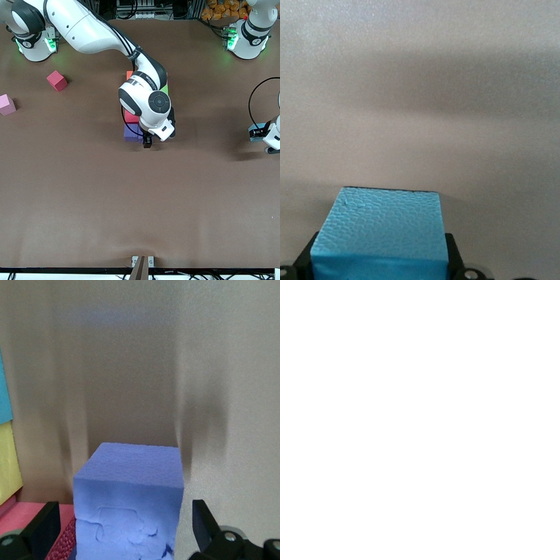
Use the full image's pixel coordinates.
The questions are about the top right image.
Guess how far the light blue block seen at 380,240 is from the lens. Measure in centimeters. 13.1
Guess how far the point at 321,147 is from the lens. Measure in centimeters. 16.3
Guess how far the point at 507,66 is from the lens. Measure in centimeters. 15.1
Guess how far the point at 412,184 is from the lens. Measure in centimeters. 17.2
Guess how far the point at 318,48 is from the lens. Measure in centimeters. 14.6
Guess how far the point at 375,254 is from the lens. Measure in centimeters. 12.3
